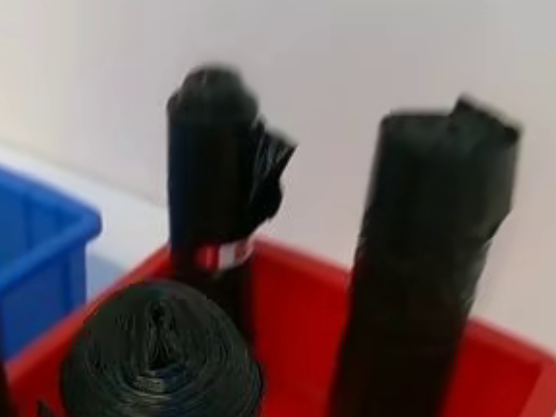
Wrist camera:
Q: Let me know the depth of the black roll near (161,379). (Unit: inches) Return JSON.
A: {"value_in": 5.1}
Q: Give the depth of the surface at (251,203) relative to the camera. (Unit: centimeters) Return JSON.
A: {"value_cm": 31.6}
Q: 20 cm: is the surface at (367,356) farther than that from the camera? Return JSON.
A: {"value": true}
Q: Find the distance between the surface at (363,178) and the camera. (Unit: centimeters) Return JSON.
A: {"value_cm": 44.6}
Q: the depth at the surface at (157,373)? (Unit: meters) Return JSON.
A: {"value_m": 0.132}
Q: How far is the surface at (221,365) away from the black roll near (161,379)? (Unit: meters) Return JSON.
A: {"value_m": 0.011}
